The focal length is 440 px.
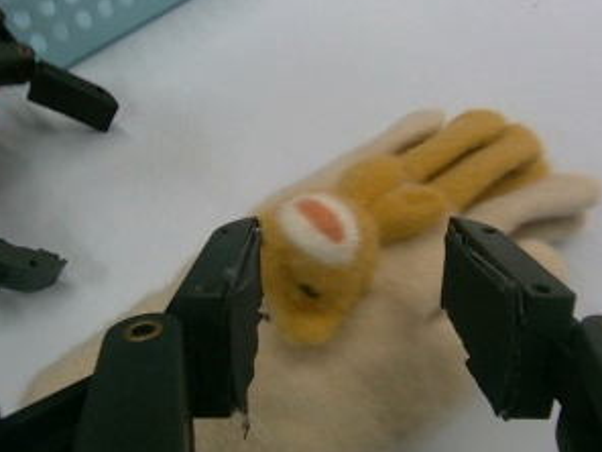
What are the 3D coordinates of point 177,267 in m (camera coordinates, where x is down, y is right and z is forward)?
(0.018, -0.052, 0.188)

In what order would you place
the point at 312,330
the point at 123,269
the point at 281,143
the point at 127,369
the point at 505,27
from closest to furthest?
the point at 127,369, the point at 312,330, the point at 123,269, the point at 281,143, the point at 505,27

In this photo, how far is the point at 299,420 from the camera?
131 mm

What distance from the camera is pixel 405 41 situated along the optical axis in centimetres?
25.6

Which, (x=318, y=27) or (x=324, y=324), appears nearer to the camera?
(x=324, y=324)

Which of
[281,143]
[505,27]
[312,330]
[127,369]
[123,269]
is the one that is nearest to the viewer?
[127,369]

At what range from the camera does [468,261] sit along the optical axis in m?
0.086

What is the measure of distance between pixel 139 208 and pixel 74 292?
0.046 m

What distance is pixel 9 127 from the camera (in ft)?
0.832

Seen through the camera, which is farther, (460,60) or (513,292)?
(460,60)

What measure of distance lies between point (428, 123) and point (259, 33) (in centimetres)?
13.5

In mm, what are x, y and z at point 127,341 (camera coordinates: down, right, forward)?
(17, -25, 65)

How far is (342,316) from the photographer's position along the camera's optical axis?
134 millimetres

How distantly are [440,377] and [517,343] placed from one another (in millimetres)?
58

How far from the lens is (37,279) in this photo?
0.176m

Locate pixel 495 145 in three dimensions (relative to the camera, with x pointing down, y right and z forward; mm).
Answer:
(-32, 78, 174)

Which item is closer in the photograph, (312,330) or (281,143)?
(312,330)

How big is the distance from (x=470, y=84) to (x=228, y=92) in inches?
5.16

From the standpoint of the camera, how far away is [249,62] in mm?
263

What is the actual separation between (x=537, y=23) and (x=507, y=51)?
0.033 metres

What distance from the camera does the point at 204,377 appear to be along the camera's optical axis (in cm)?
7.3

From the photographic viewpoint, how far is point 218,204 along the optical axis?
205 millimetres

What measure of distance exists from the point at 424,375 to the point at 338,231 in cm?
4.7
